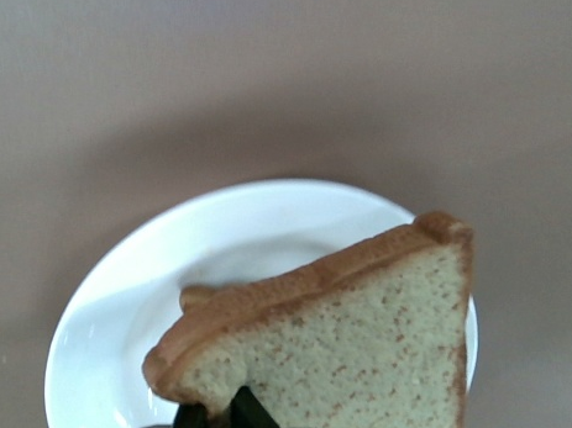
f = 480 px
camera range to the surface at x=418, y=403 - 176 mm.
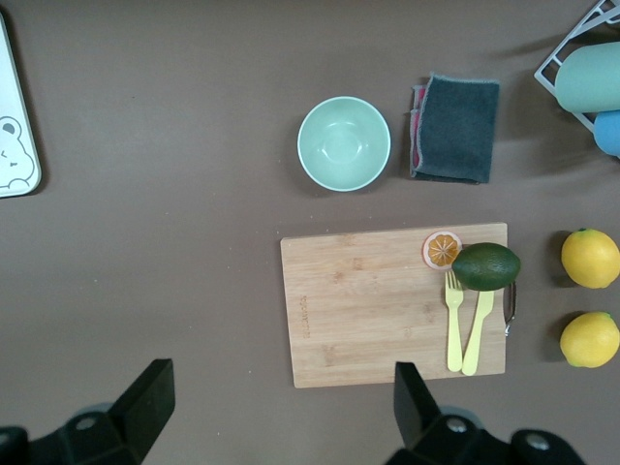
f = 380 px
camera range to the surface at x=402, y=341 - 571 mm.
